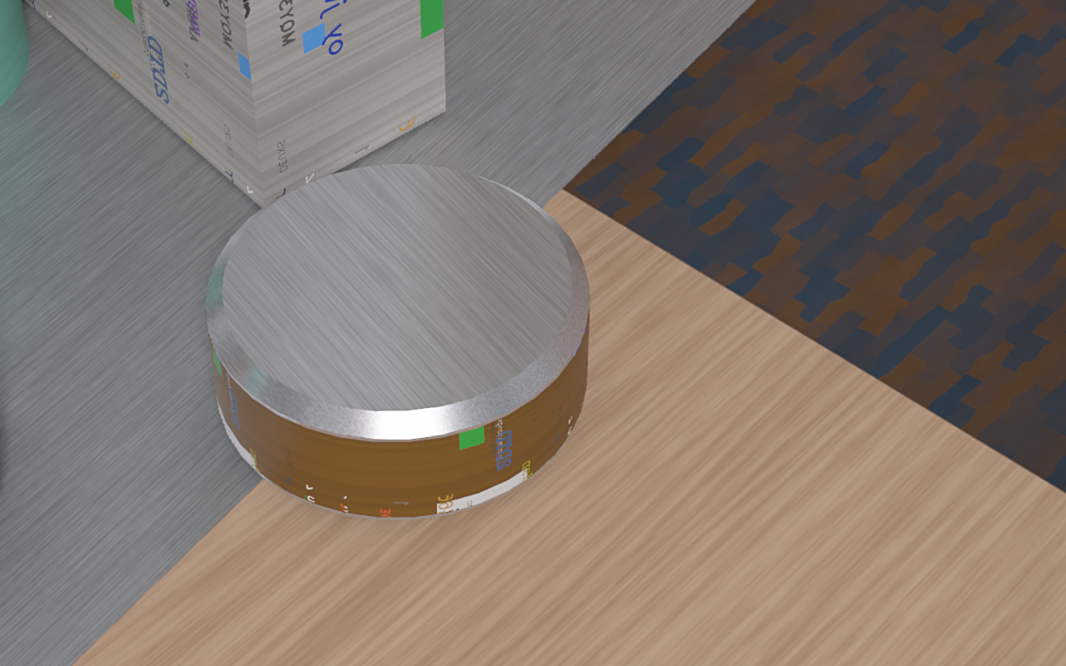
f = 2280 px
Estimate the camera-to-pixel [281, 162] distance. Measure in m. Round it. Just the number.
0.56
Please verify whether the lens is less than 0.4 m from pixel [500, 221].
No
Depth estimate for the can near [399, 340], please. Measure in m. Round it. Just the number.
0.49
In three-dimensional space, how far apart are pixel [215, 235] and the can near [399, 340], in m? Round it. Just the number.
0.09
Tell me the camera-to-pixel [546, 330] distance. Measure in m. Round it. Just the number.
0.49
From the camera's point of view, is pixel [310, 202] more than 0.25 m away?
Yes
